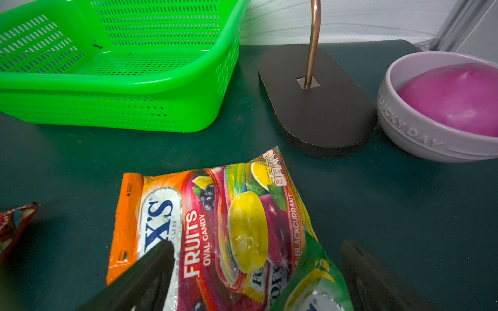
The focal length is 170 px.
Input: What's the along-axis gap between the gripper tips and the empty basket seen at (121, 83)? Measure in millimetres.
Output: 111 millimetres
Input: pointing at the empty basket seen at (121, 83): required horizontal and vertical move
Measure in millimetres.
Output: 127 millimetres left, 69 millimetres up
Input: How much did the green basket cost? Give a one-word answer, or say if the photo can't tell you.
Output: Unknown
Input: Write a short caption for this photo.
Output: Candy bag on a dark table
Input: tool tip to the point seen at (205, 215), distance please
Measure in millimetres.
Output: 67 millimetres
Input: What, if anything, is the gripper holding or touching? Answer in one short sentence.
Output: The dark, blurry gripper fingers are at the bottom of the view, by the colourful candy bag, but it isn't clear whether they're touching it.
